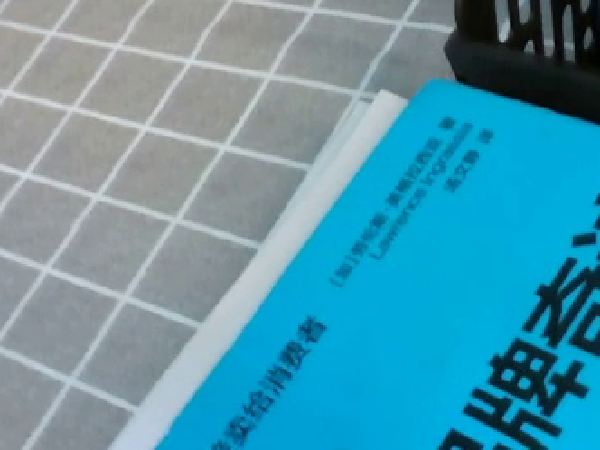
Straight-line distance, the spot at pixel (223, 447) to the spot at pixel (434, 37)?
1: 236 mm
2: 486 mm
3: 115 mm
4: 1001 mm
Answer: 1
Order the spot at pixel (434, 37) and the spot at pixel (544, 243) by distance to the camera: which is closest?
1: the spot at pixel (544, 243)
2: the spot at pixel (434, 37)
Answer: 1
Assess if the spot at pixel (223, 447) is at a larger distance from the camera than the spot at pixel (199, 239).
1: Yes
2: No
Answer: 2
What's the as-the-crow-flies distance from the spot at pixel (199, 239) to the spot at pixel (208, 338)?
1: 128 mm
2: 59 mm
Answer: 1
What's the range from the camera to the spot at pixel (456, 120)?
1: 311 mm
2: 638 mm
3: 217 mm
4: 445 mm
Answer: 1
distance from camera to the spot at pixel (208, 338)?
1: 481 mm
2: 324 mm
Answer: 2
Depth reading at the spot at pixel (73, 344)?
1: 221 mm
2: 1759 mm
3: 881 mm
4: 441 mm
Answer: 4
